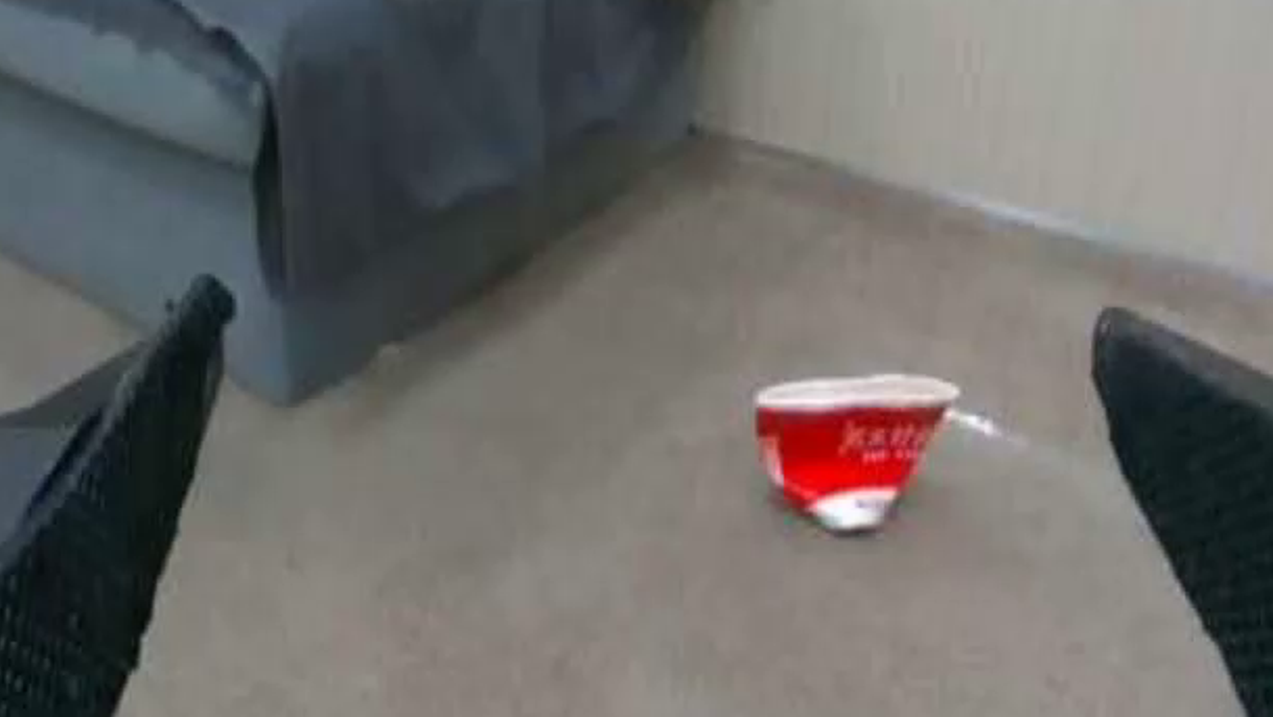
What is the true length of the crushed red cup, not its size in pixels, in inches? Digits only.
5.0
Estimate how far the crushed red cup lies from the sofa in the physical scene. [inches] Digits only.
21.4
